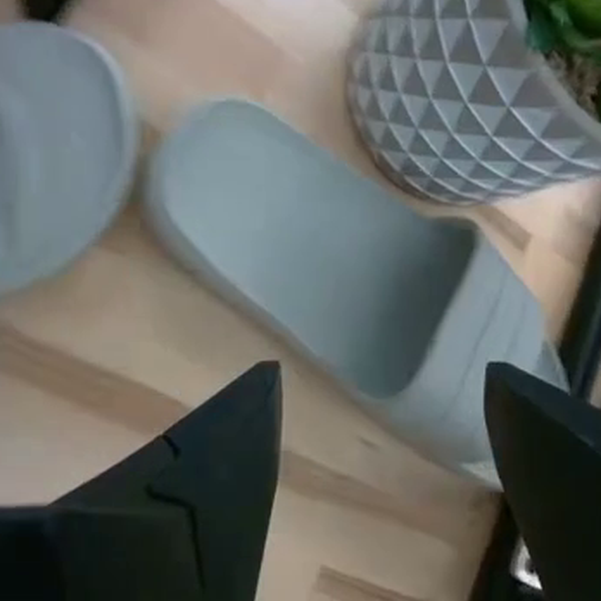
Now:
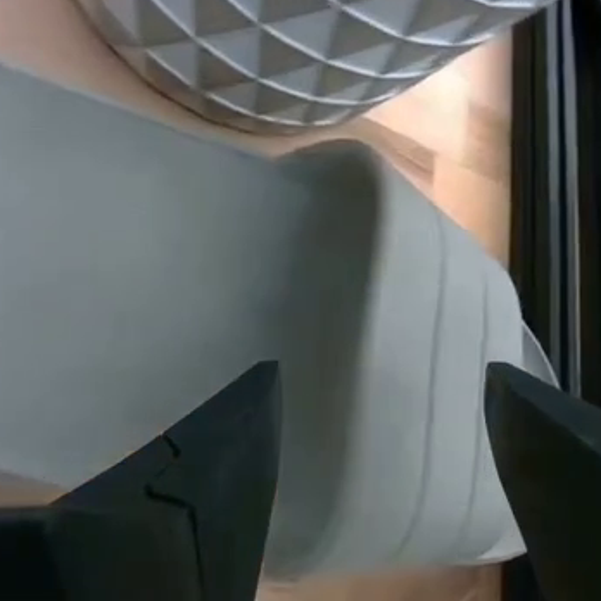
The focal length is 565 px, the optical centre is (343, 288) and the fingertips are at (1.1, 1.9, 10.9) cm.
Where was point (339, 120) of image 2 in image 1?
[472, 204]
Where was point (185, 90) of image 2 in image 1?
[394, 172]
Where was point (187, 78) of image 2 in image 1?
[396, 167]
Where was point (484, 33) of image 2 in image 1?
[569, 174]
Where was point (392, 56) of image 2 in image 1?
[515, 170]
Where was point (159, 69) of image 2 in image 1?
[384, 160]
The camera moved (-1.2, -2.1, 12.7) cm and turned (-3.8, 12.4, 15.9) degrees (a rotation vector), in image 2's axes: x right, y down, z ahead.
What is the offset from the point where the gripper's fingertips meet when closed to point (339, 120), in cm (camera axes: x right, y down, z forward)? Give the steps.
Match in image 1: (472, 204)
Lens distortion: small
Corrected for the turn = (472, 204) rotated by (3.8, -12.4, -15.9) degrees = (317, 152)
Disparity in y = 152 - 120 = 32 px
Pixels from centre = 152 - 288 = -136 px
Depth = (focal length * move down - pixels from centre * move ahead) / disparity = (565 * (-2.1) - (-136) * 12.7) / 32 = (-1186.5 - (-1727.2)) / 32 = 540.7 / 32 = 16.9 cm
Right of the camera = (x - centre x) * depth / focal length = (339 - 343) * 16.9 / 565 = -0.1 cm
Down from the camera = (y - centre y) * depth / focal length = (120 - 288) * 16.9 / 565 = -5.0 cm
Offset = (right, down, depth) - fingertips = (-0.1, -5.0, 16.9) - (1.1, 1.9, 10.9) = (-1.2, -6.9, 6.0) cm
Between the fingers? no
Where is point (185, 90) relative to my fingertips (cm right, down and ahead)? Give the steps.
Match in image 1: (394, 172)
Lens distortion: small
Corrected for the turn = (394, 172) rotated by (3.8, -12.4, -15.9) degrees = (232, 139)
Disparity in y = 139 - 90 = 49 px
Pixels from centre = 139 - 288 = -149 px
Depth = (focal length * move down - pixels from centre * move ahead) / disparity = (565 * (-2.1) - (-149) * 12.7) / 49 = (-1186.5 - (-1892.3)) / 49 = 705.8 / 49 = 14.4 cm
Right of the camera = (x - centre x) * depth / focal length = (185 - 343) * 14.4 / 565 = -4.0 cm
Down from the camera = (y - centre y) * depth / focal length = (90 - 288) * 14.4 / 565 = -5.0 cm
Offset = (right, down, depth) - fingertips = (-4.0, -5.0, 14.4) - (1.1, 1.9, 10.9) = (-5.1, -6.9, 3.5) cm
Between the fingers? no
